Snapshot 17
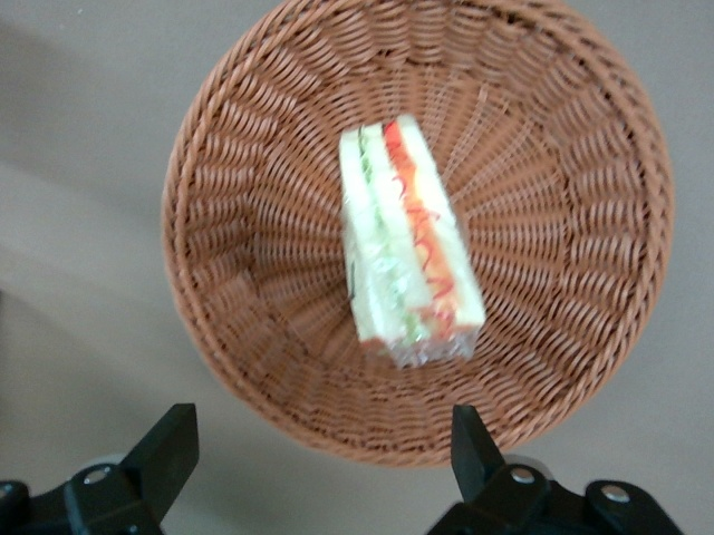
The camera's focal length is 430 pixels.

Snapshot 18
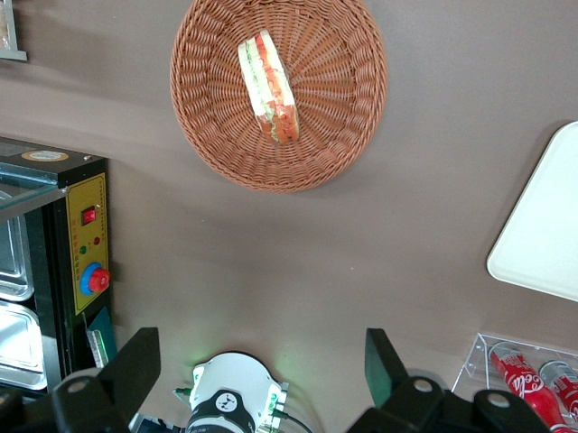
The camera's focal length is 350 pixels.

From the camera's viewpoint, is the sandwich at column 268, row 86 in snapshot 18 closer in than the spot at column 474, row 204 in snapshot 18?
Yes.

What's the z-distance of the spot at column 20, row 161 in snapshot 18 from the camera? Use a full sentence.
From the look of it, the spot at column 20, row 161 in snapshot 18 is 50.0cm from the camera.

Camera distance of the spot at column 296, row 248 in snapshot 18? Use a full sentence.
The distance from the camera to the spot at column 296, row 248 in snapshot 18 comes out to 61.4cm.

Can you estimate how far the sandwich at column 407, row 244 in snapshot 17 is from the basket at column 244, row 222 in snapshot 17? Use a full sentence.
The actual distance between the basket at column 244, row 222 in snapshot 17 and the sandwich at column 407, row 244 in snapshot 17 is close to 14.1cm.

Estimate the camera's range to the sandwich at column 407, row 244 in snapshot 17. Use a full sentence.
In camera coordinates, the sandwich at column 407, row 244 in snapshot 17 has a depth of 20.2cm.

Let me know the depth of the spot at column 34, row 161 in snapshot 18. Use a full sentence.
Measured from the camera, the spot at column 34, row 161 in snapshot 18 is 51.0cm away.

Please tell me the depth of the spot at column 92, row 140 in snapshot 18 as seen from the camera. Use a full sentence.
The spot at column 92, row 140 in snapshot 18 lies at roughly 58.5cm from the camera.

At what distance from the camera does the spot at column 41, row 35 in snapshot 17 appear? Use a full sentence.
The picture puts the spot at column 41, row 35 in snapshot 17 at a depth of 29.3cm.

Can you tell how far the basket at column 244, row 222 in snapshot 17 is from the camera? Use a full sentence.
The scene depth at the basket at column 244, row 222 in snapshot 17 is 29.7cm.

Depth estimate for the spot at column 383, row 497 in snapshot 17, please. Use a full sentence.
The depth of the spot at column 383, row 497 in snapshot 17 is 34.8cm.

